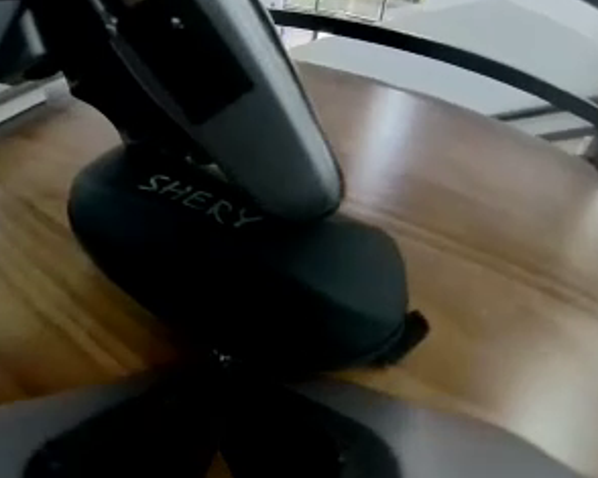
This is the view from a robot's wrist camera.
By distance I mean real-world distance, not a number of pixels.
What's the straight distance from the point at (39, 367) over to the point at (397, 371)?
Answer: 15.6 cm
More than 4 cm between the camera and the point at (39, 367)?
Answer: yes
Find the distance between the point at (397, 371) and the camera.
Answer: Around 13.6 cm.
The point at (37, 302) is how far from the camera?
Answer: Its depth is about 11.3 cm.
Compute the norm of the vector from the point at (373, 261) to the point at (123, 314).
Answer: Estimated: 10.9 cm.
What distance separates the point at (123, 314) from the camera?
Answer: Its depth is about 12.3 cm.
